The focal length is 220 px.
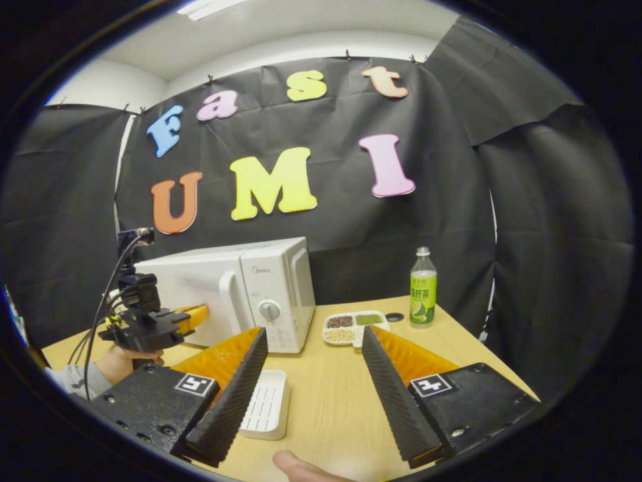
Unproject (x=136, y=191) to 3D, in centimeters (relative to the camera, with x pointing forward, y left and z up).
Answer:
(70.9, 87.9, 28.2)

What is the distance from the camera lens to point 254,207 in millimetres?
812

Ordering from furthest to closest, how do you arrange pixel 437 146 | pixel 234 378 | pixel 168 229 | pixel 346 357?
pixel 168 229 → pixel 437 146 → pixel 346 357 → pixel 234 378

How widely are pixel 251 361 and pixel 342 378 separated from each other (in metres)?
0.28

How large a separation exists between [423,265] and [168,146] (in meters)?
1.20

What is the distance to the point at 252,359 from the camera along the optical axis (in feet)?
0.34

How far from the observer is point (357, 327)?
48.2 cm

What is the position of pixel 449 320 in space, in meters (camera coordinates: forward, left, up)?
(0.425, -0.324, -0.222)

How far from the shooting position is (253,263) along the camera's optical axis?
0.37m

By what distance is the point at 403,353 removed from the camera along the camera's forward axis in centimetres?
10.2

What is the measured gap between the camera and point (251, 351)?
0.352ft

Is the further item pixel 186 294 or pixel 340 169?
pixel 340 169

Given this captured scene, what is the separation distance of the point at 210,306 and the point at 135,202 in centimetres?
82.0

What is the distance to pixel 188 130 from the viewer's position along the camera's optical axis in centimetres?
78.2

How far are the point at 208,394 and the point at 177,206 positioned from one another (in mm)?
987

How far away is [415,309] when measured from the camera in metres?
0.43

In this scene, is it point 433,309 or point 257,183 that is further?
point 257,183

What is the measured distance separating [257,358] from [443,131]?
99.1 cm

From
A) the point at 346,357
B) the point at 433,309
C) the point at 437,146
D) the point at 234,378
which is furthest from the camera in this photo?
the point at 437,146

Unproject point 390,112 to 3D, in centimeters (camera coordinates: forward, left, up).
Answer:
(71.1, -30.0, 61.1)

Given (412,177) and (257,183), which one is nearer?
(412,177)

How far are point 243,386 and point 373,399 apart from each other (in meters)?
0.27

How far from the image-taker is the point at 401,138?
2.322 ft
